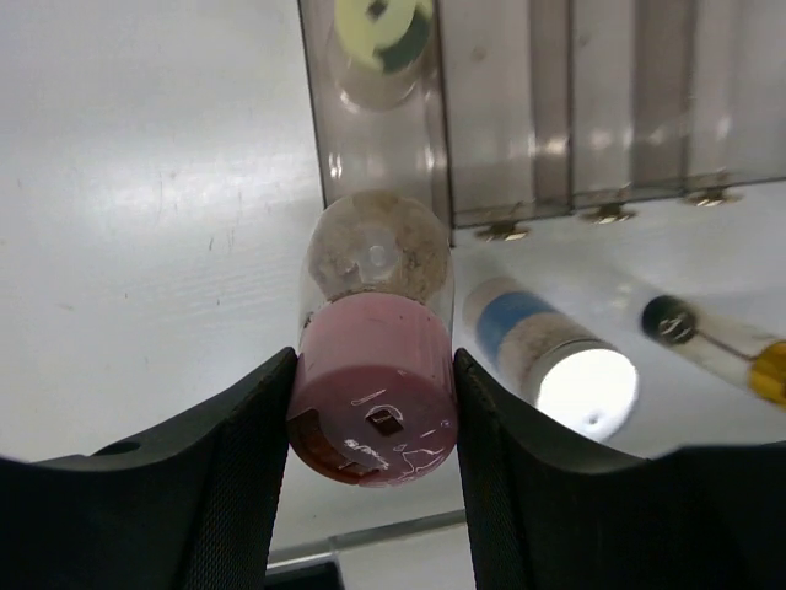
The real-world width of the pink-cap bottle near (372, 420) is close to 4.4 cm.
